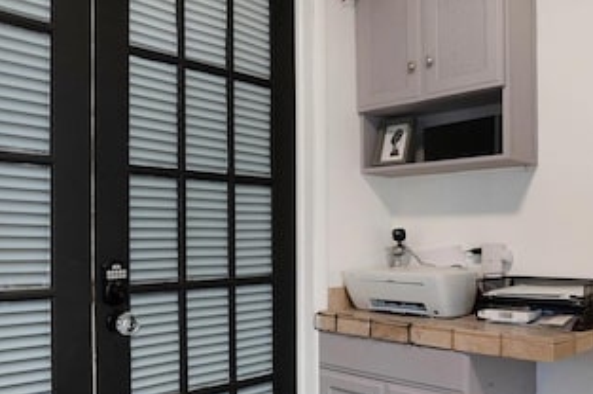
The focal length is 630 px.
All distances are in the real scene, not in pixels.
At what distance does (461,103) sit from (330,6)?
61 cm

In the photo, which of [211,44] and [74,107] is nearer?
[74,107]

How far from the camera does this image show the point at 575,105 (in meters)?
2.10

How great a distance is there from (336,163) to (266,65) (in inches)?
17.3

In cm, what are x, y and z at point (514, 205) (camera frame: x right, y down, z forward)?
(80, 3, 225)

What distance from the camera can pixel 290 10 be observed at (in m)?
2.36

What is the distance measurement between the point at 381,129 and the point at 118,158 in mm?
1118

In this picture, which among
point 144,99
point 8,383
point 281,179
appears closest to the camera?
point 8,383

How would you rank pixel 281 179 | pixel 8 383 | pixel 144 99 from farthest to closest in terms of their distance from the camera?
pixel 281 179
pixel 144 99
pixel 8 383

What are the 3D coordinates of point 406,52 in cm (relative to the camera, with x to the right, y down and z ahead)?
(41, -52, 233)

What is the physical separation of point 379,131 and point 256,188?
0.62 meters

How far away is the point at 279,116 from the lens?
2.30 meters

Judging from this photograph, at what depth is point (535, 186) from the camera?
2193mm

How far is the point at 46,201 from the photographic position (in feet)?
5.61

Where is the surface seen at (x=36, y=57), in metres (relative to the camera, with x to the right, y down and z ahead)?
(-0.68, -0.36, 1.73)

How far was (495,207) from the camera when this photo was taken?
2312 millimetres

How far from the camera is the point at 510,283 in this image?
2.12 m

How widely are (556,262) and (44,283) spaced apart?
162 centimetres

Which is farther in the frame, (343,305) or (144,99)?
(343,305)

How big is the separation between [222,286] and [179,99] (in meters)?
0.62

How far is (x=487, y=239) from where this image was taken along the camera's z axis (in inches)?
91.4

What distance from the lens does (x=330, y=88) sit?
2.40 m

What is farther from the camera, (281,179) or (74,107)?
(281,179)
